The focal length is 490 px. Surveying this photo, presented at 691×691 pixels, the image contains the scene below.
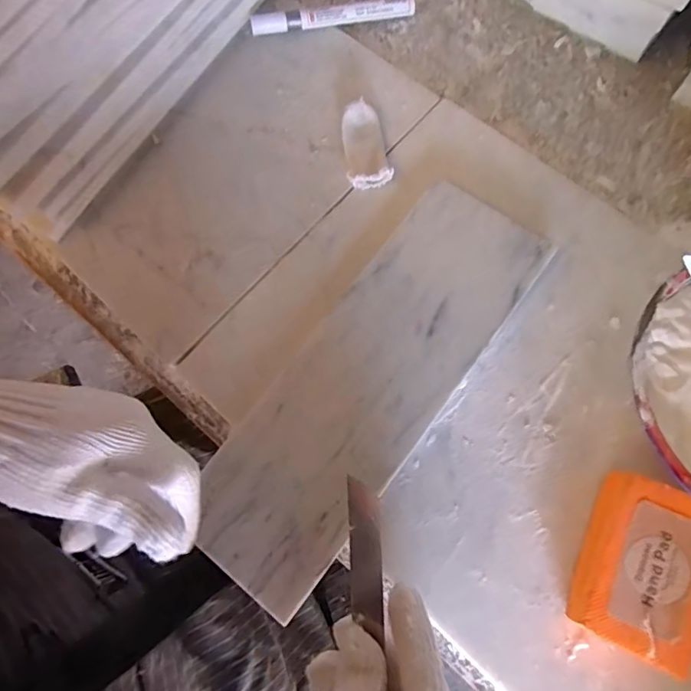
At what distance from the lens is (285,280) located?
0.367 m

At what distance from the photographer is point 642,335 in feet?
0.949

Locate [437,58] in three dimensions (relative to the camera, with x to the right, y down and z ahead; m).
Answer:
(0.081, -0.251, 0.430)

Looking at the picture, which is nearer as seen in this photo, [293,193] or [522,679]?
[522,679]

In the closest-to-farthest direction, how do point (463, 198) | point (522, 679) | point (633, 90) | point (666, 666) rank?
point (666, 666)
point (522, 679)
point (463, 198)
point (633, 90)

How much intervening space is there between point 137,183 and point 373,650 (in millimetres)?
374

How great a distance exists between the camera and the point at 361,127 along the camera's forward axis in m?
0.389

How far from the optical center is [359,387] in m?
0.330

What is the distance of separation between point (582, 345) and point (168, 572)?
0.344 metres

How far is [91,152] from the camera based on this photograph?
1.227 feet

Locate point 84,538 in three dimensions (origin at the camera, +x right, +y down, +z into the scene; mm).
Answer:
(-147, 109, 278)

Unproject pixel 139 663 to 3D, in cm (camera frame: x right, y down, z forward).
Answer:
(-12.8, 19.7, 30.5)

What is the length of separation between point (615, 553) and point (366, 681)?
15.5 cm

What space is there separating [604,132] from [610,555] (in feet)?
1.049

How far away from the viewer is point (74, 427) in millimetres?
241

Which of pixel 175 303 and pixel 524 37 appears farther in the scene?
pixel 524 37

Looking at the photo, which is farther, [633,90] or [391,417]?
[633,90]

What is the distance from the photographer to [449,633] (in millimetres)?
296

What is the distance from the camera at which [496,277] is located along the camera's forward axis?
34.3cm

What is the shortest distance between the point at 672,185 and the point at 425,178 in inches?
7.61

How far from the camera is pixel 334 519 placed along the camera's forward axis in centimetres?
30.9

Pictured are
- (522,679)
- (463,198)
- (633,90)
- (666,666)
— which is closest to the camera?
(666,666)

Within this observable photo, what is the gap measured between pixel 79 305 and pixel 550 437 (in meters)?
0.369
